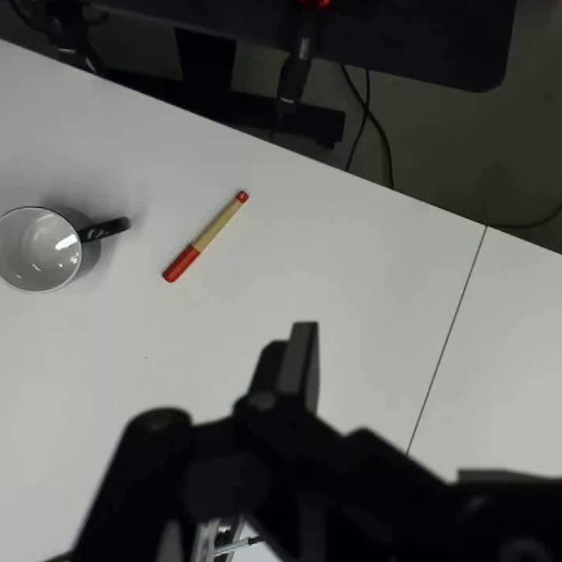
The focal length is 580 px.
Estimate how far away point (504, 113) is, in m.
1.51
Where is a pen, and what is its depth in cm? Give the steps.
Pixel: (205, 237)
Endpoints: (165, 280), (247, 194)
Apparent size = √((247 − 165)² + (280 − 194)²) = 119 px
Real size ≈ 13.2 cm
Depth = focal length × real size / apparent size = 580 × 13.2 / 119 = 64.3 cm
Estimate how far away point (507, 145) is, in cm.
152.1
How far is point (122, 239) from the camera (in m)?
0.65
